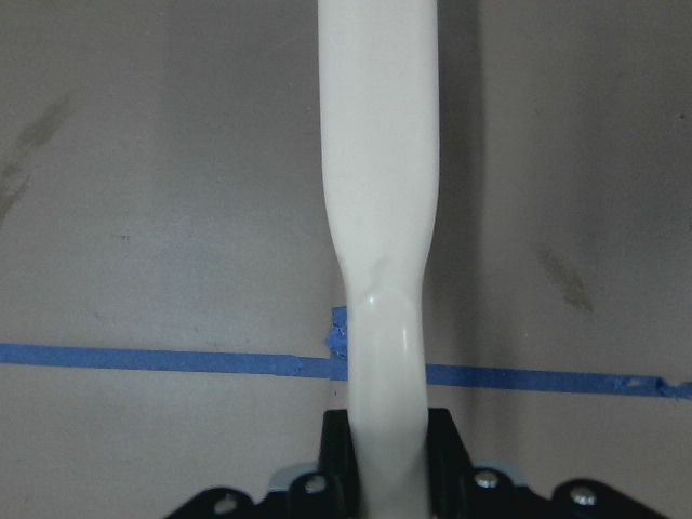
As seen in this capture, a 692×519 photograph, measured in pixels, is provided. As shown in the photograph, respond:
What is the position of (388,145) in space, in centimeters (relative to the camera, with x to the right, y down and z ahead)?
(1.2, -3.3, 14.4)

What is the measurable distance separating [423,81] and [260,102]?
0.113 meters

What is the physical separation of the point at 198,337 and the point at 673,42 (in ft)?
0.862

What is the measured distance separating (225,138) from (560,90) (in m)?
0.159

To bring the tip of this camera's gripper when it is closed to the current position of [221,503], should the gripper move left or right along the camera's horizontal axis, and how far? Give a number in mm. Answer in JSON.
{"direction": "left", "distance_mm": 38}

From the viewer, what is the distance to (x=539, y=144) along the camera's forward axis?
235 millimetres

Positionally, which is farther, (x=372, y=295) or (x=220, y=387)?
(x=220, y=387)

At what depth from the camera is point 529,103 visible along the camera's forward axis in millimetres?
234

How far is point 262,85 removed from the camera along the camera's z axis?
237 mm

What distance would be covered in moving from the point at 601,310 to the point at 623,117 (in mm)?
91

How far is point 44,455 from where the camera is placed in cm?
25.0

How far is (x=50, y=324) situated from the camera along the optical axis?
0.246 metres

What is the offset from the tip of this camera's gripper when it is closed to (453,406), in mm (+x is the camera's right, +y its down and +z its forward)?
(39, 12, 80)

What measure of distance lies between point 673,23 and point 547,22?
5.8 cm

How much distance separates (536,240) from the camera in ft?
0.778

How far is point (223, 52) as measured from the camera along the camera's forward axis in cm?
23.7

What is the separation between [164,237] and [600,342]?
21.4cm

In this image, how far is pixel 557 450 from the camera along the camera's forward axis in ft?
0.788

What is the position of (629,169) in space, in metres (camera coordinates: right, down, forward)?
(0.132, -0.042, 0.235)

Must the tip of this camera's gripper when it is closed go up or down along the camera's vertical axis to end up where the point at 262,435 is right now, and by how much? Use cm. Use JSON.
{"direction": "down", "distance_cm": 2.8}

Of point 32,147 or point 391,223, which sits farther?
point 32,147

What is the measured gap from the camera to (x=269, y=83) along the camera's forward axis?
237 millimetres

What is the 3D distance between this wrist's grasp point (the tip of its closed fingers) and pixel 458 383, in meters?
0.089

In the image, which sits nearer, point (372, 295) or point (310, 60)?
point (372, 295)

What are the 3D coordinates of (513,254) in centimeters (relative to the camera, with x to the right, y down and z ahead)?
(7.8, -0.2, 23.8)
